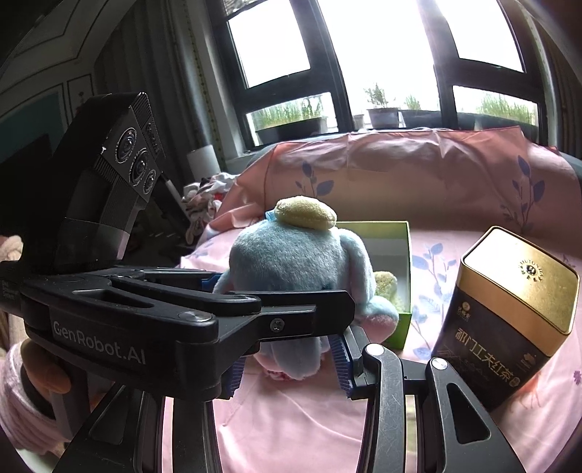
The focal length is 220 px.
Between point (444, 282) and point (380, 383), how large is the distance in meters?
0.324

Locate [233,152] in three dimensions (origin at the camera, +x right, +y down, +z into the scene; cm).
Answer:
(-35.4, -62.0, 131.6)

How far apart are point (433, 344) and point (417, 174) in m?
0.386

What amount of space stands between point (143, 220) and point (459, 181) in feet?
8.422

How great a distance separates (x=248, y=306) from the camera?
0.063 m

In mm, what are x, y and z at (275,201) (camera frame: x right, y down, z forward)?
(-40, -149, 686)

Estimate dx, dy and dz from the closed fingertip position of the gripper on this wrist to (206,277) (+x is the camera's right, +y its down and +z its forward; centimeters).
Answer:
(-5.7, -1.8, 1.6)

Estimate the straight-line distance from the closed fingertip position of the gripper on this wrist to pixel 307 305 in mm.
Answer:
56

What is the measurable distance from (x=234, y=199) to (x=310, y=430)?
0.645 m

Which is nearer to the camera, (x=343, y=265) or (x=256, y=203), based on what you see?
(x=343, y=265)

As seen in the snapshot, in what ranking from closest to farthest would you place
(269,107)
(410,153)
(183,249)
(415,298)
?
(415,298), (410,153), (269,107), (183,249)

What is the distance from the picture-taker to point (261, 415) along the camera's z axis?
0.203m

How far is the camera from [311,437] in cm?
17.0

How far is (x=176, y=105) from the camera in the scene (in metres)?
1.087

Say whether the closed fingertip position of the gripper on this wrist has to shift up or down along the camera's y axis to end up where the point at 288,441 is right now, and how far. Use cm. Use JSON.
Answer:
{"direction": "down", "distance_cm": 16.4}

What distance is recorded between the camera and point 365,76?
2.901 feet

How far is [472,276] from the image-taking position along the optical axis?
0.132 m

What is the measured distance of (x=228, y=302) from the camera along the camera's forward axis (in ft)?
0.200

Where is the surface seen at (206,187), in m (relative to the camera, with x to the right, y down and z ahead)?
(-0.289, -0.217, 0.730)

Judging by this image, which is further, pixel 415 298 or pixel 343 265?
pixel 415 298

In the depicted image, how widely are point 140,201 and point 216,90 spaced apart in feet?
4.603

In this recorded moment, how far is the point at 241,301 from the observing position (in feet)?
0.207

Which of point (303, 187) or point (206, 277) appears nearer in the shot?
point (206, 277)

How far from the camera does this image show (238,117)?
4.140 ft

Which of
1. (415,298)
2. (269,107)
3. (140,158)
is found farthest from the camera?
(269,107)

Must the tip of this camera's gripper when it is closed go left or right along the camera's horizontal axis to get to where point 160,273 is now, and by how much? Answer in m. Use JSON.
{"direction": "left", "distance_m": 0.077}

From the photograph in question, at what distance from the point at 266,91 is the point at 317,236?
4.517 ft
